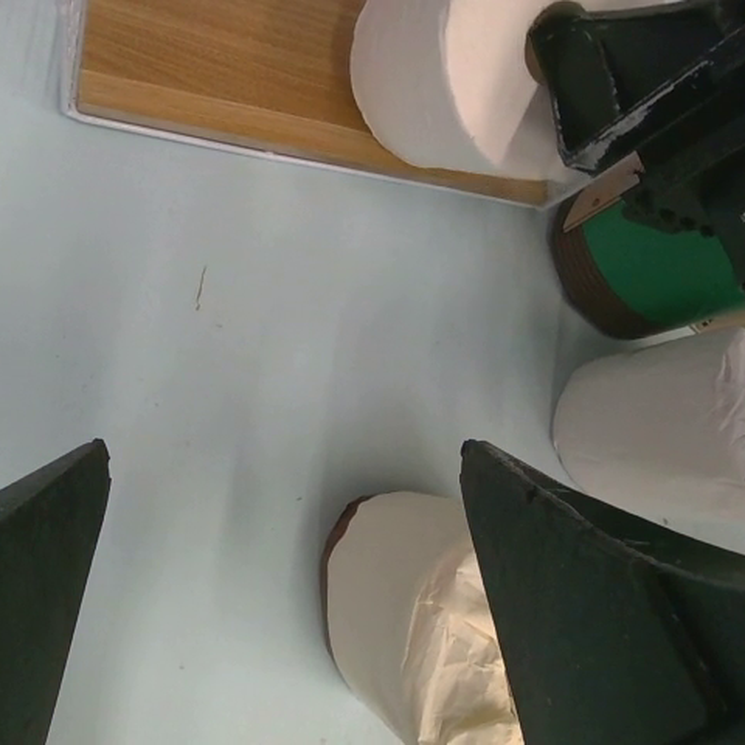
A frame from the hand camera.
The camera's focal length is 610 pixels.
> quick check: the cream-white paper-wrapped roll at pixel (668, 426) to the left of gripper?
no
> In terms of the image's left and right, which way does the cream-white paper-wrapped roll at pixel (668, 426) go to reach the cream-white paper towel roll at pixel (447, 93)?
left
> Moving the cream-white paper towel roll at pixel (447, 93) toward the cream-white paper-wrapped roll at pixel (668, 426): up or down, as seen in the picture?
down
